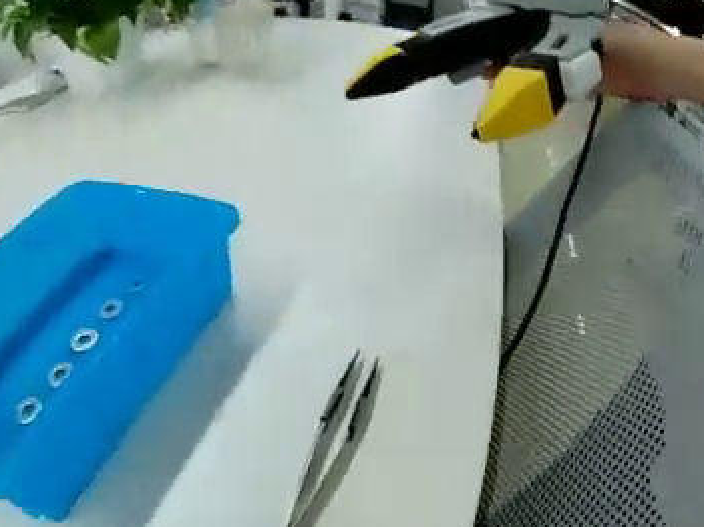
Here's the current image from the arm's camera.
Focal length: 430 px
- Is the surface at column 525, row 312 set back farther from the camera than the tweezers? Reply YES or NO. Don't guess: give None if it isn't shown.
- YES
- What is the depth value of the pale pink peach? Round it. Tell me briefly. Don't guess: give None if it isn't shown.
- None
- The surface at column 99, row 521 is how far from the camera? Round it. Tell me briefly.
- Along the camera's viewing axis, the surface at column 99, row 521 is 12 cm out.
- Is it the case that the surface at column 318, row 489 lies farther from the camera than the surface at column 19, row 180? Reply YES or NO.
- NO
